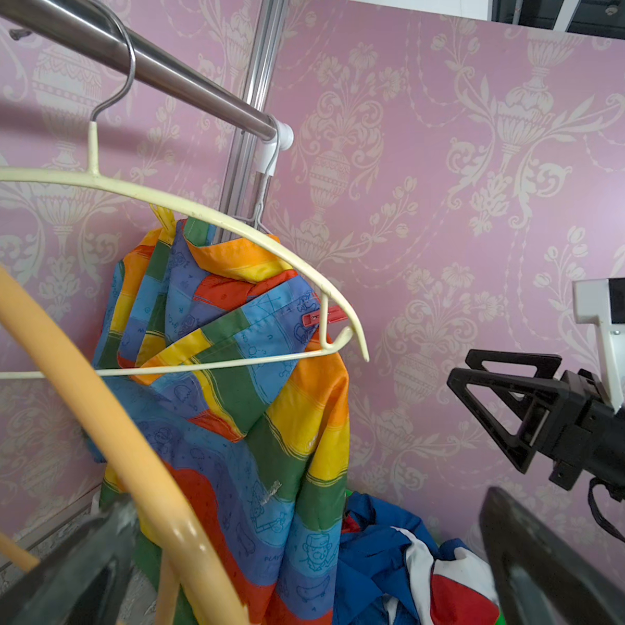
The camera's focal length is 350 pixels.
1. What about the red clothespin, within 0.4 metres of the jaw tips? Reply YES or NO.
YES
